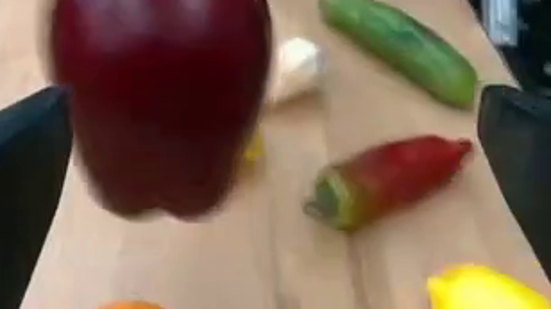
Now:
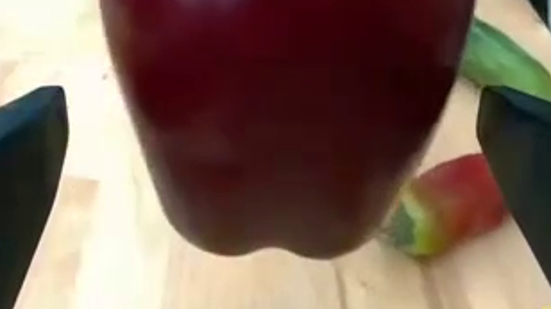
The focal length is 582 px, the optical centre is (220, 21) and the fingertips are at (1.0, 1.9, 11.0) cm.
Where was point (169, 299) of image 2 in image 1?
[124, 256]
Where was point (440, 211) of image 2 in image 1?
[363, 191]
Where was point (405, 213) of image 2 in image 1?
[331, 192]
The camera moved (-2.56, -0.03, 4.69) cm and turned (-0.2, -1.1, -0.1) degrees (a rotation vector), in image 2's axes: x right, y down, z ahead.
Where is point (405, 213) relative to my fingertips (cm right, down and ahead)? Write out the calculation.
Same point in image 1: (331, 192)
Lens distortion: small
With the camera's turn undone = (331, 192) rotated by (0.2, 1.1, 0.1) degrees = (342, 191)
Parallax in x = 342 - 405 = -63 px
Pixels from centre = 342 - 220 = 122 px
Depth = (focal length × move right - pixels from centre × move ahead) / parallax = (582 × (-2.56) - 122 × 4.69) / (-63) = (-1489.92 - 572.18) / (-63) = -2062.1 / (-63) = 32.7 cm
Right of the camera = (x - centre x) × depth / focal length = (405 - 220) × 32.7 / 582 = 10.4 cm
Down from the camera = (y - centre y) × depth / focal length = (213 - 21) × 32.7 / 582 = 10.8 cm
From the fingertips = (right, down, depth) - fingertips = (10.4, 10.8, 32.7) - (1.0, 1.9, 11.0) = (9.4, 8.9, 21.7) cm
Would the fingertips close on that exact spot? no
